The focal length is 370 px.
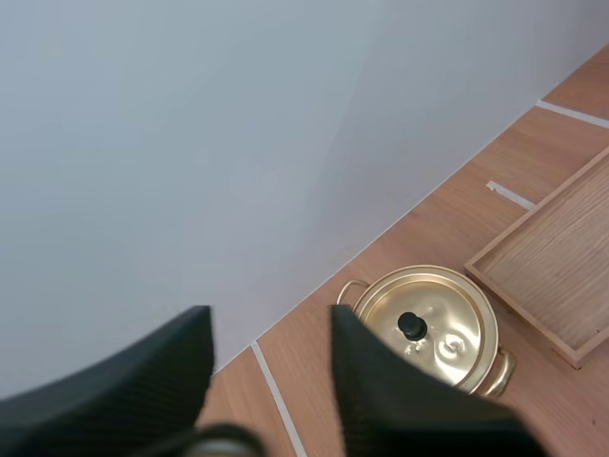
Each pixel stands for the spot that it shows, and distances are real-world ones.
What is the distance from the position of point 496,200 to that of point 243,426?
495 mm

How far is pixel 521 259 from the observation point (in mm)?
463

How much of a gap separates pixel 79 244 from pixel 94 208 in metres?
0.047

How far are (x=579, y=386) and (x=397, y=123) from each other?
362 millimetres

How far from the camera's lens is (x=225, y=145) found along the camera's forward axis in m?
0.408

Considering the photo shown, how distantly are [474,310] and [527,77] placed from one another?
392 mm

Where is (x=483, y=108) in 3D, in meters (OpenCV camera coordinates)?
(0.260, -0.180, 0.555)

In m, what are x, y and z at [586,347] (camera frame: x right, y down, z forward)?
(0.275, 0.120, 0.366)

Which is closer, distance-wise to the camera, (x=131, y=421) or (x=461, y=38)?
(x=131, y=421)

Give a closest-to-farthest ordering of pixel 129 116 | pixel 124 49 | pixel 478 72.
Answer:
pixel 124 49 → pixel 129 116 → pixel 478 72

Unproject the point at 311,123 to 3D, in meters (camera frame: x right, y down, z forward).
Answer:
(0.000, -0.124, 0.442)

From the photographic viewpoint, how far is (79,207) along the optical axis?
14.68 inches

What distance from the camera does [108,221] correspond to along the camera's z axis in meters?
0.395

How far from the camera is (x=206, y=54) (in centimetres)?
34.9

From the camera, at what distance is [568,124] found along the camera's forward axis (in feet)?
1.801

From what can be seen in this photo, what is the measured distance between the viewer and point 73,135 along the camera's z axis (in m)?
0.336

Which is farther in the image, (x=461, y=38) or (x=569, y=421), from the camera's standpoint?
(x=461, y=38)

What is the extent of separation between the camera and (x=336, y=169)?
496mm

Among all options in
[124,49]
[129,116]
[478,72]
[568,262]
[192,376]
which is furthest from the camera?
[478,72]

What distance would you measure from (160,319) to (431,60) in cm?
49.3

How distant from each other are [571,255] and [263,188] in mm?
379

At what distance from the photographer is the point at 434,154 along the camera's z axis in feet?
1.842

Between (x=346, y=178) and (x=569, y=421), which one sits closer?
(x=569, y=421)
